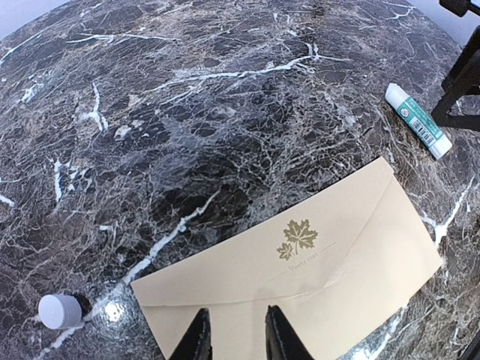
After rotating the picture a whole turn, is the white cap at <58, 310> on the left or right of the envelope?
left
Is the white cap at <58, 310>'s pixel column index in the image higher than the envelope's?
no
